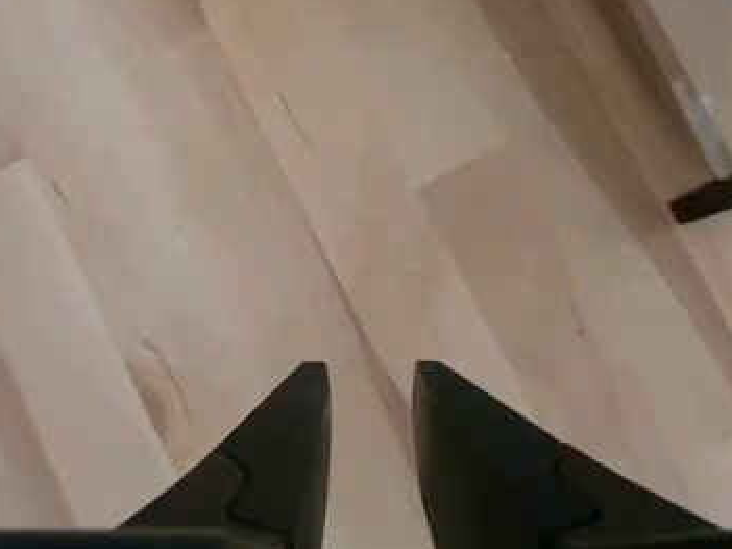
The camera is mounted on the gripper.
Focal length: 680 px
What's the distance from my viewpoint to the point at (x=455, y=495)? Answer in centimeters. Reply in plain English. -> The point at (x=455, y=495) is at a depth of 8.8 centimeters.
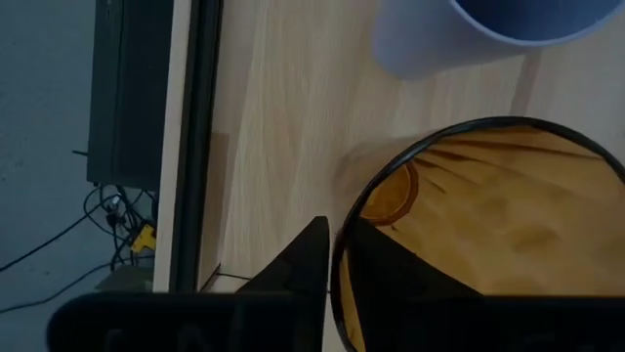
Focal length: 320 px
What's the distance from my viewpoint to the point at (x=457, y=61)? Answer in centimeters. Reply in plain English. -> The point at (x=457, y=61) is at a depth of 14.2 centimeters.
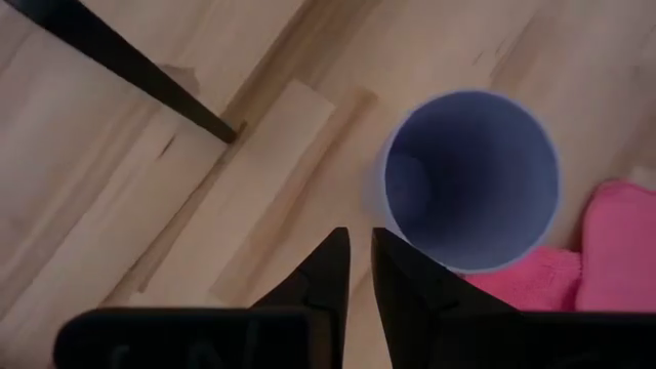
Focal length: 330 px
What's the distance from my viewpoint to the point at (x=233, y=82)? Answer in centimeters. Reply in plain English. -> The point at (x=233, y=82) is at a depth of 21.5 centimeters.
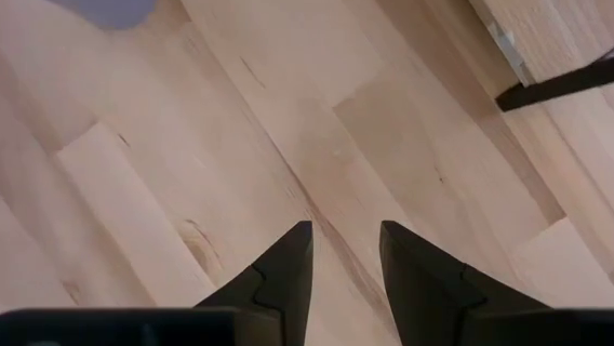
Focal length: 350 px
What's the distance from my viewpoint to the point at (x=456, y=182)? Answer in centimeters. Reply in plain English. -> The point at (x=456, y=182) is at a depth of 24.0 centimeters.
